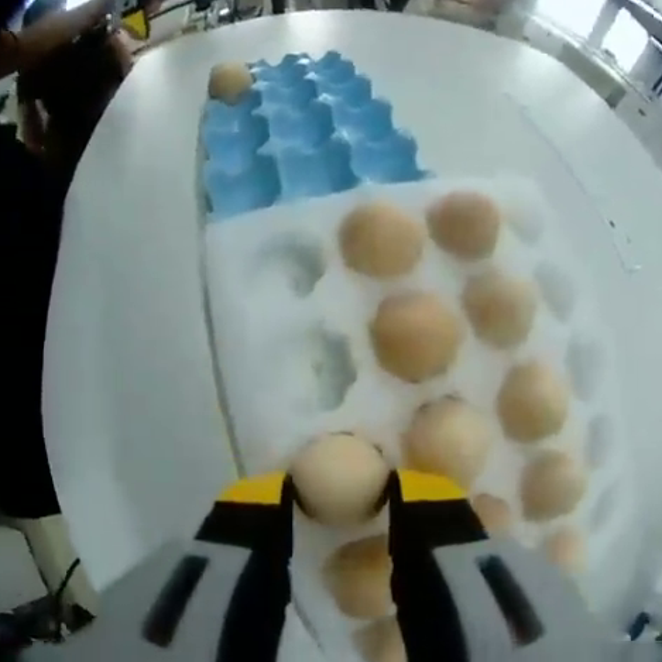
Hey, how wide's the tan egg near 414,331?
[1] 7.4 cm
[2] 4.0 cm
[3] 2.2 cm
-> [2]
How much distance separates the camera from the blue egg tray near 307,134?
[1] 30.3 cm
[2] 18.2 cm
-> [2]
Compute the depth of the white tray near 288,307 in camera coordinates.
[1] 13.8 cm
[2] 7.7 cm
[3] 2.4 cm
[4] 4.3 cm
-> [1]
Work out how far the tan egg near 414,331 is from the camera's viewpoint.
[1] 7.2 cm
[2] 4.2 cm
[3] 12.3 cm
-> [3]
